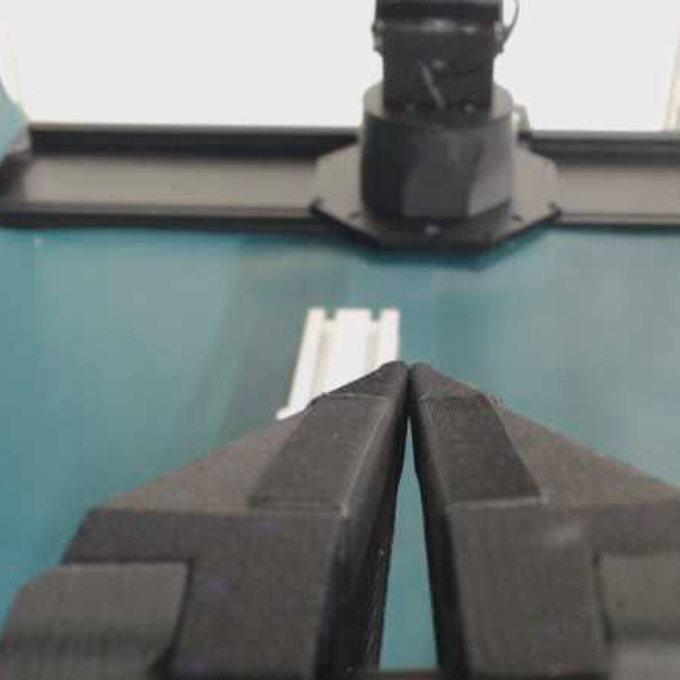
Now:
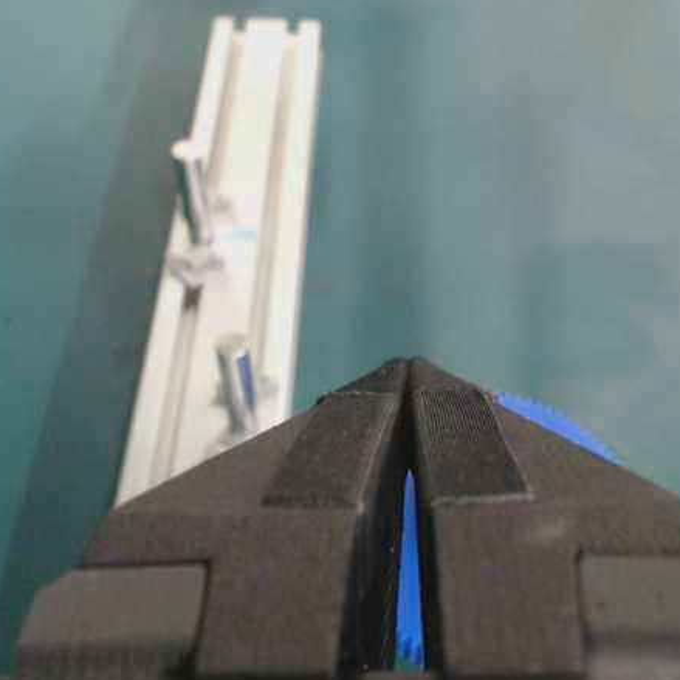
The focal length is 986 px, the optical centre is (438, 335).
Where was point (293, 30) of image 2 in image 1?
[376, 318]
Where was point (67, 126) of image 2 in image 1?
[179, 401]
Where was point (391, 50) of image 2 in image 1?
[461, 334]
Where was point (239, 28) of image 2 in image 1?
[329, 317]
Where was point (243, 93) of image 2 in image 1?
[333, 371]
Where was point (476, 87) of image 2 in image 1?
[537, 364]
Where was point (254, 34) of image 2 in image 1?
[342, 322]
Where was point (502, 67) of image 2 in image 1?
[560, 346]
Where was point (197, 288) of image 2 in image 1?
hidden
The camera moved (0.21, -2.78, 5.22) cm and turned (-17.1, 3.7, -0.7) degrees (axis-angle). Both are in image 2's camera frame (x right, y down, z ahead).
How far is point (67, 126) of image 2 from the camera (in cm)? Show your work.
In image 1: (179, 401)
Lens distortion: small
Corrected for the turn = (179, 401) rotated by (17.1, -3.7, 0.7) degrees = (103, 97)
Shift in x = 103 - 67 = 36 px
Pixels from centre = 103 - 438 = -335 px
Depth = (focal length * move right - pixels from centre * move ahead) / shift = (986 * 0.21 - (-335) * 5.22) / 36 = (207.06 - (-1748.7)) / 36 = 1955.76 / 36 = 54.3 cm
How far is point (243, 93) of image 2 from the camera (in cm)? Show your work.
In image 1: (333, 371)
Lens distortion: small
Corrected for the turn = (333, 371) rotated by (17.1, -3.7, 0.7) degrees = (264, 68)
Shift in y = 68 - 93 = -25 px
Pixels from centre = 68 - 335 = -267 px
Depth = (focal length * move down - pixels from centre * move ahead) / shift = (986 * (-2.78) - (-267) * 5.22) / (-25) = (-2741.08 - (-1393.74)) / (-25) = -1347.34 / (-25) = 53.9 cm
